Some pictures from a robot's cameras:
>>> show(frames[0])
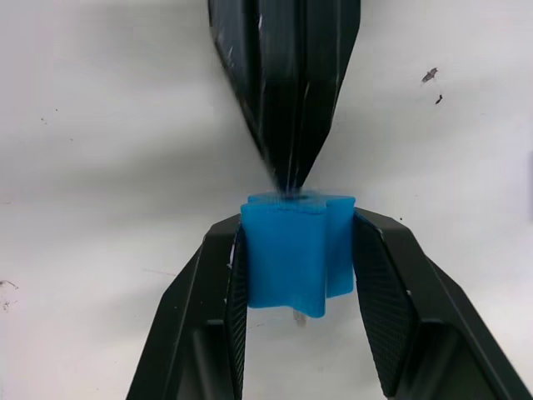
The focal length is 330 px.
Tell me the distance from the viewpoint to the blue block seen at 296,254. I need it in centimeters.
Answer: 8.2
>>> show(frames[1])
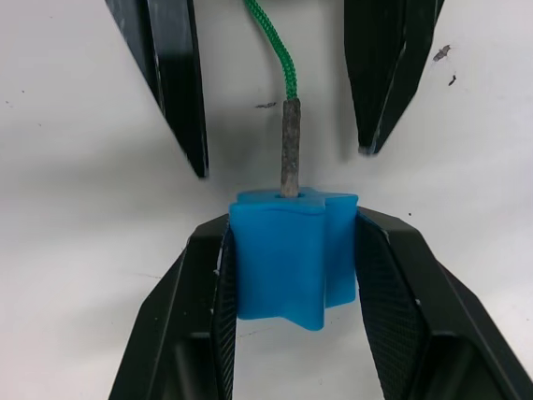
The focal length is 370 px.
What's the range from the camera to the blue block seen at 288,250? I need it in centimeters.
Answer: 8.3
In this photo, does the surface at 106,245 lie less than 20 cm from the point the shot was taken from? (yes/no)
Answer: yes
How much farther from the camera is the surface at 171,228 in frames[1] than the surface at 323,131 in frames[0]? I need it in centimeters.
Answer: 2.2
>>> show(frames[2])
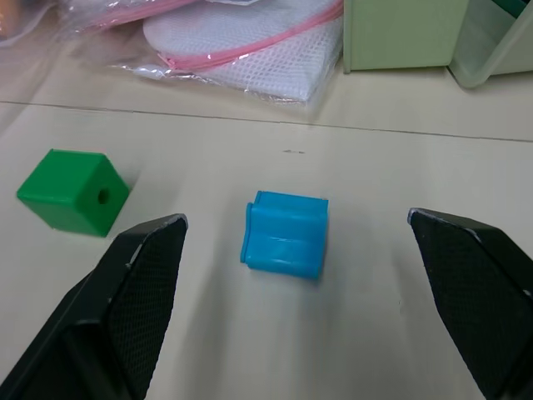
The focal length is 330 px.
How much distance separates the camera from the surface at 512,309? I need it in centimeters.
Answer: 6.1
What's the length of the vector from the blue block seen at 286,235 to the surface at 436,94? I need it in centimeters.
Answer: 15.1
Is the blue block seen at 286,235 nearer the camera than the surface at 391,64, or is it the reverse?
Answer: blue block seen at 286,235
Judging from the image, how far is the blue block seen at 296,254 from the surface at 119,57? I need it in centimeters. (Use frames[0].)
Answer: 8.0
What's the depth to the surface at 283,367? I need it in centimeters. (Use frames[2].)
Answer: 11.5
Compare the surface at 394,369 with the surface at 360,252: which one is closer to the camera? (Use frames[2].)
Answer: surface at 394,369
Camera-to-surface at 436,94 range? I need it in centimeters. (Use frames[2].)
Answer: 20.7
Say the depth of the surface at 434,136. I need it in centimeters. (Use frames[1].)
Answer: 12.1
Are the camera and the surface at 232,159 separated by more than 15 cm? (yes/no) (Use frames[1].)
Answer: no
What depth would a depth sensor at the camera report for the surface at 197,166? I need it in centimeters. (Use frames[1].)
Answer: 8.7
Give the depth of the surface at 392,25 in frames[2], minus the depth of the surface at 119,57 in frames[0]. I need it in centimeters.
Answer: 9.1
